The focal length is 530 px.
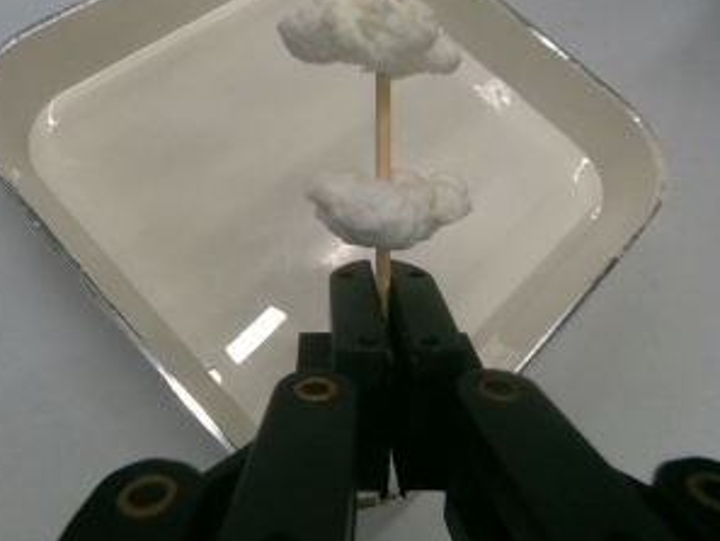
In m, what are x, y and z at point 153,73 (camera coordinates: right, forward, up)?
(-0.062, 0.155, 0.059)

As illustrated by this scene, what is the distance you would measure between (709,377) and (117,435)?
16.0 centimetres

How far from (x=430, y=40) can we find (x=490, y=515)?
0.080m

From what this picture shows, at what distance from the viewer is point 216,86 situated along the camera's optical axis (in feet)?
0.517

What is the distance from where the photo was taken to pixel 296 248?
0.467 ft

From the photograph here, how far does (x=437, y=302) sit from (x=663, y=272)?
10.9cm

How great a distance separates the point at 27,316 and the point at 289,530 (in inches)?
4.19

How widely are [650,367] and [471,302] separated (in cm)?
5.5

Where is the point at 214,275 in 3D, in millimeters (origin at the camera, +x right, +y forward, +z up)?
(-38, 135, -1)

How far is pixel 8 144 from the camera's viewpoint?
0.426ft

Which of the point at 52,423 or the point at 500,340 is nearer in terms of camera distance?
the point at 52,423

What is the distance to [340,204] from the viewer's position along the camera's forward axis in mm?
95

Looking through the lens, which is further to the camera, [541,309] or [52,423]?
[541,309]

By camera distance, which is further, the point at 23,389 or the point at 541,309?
the point at 541,309

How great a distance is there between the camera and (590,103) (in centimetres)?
16.9

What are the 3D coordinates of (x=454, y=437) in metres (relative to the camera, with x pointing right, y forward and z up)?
(0.013, 0.073, -0.023)

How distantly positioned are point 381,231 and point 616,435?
9.6 centimetres

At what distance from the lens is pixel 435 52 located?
0.332ft

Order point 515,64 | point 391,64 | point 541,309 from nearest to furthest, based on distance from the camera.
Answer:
1. point 391,64
2. point 541,309
3. point 515,64

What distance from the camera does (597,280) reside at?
0.453 ft

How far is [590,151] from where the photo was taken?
0.174 m

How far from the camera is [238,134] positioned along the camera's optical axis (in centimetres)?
15.2

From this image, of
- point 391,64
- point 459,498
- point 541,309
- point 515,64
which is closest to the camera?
point 459,498
